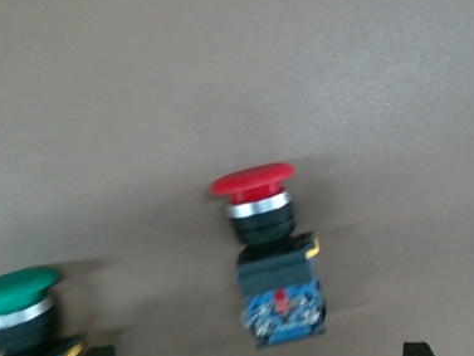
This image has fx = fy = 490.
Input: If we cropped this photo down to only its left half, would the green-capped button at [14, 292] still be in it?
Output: Yes
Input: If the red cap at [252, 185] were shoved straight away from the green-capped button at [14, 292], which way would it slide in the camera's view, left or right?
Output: Right
